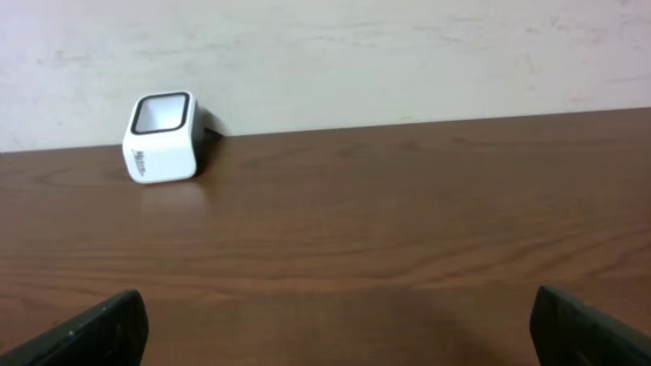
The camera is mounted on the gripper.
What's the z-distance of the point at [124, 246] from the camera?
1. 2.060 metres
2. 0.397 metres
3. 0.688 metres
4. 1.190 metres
2
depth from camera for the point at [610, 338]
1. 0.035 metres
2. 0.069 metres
2
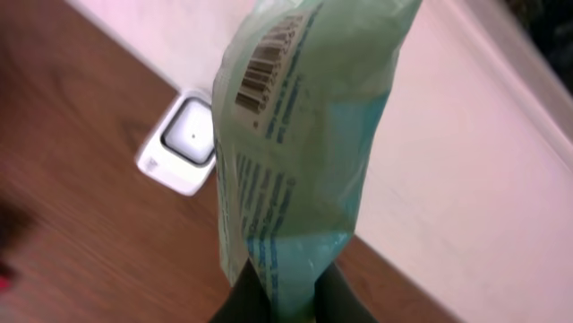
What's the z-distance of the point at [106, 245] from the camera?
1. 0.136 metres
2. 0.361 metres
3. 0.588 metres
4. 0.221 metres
2
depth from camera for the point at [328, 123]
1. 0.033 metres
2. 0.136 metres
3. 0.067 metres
3
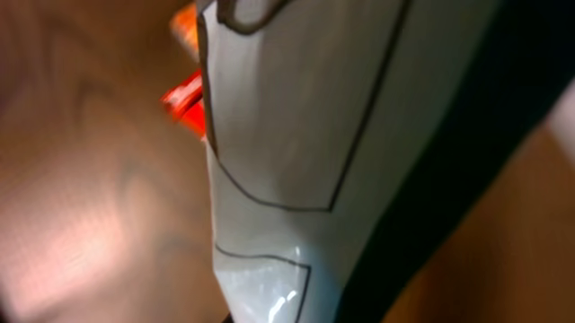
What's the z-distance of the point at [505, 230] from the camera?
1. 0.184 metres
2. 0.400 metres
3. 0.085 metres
2
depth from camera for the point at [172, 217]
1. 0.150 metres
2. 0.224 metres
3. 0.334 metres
3
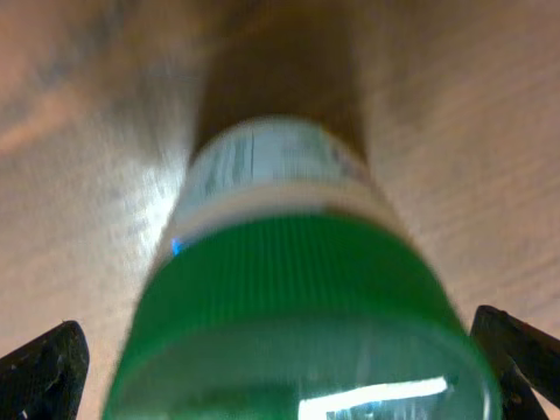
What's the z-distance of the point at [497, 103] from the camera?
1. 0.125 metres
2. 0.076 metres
1
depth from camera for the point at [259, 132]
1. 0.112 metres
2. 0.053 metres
1
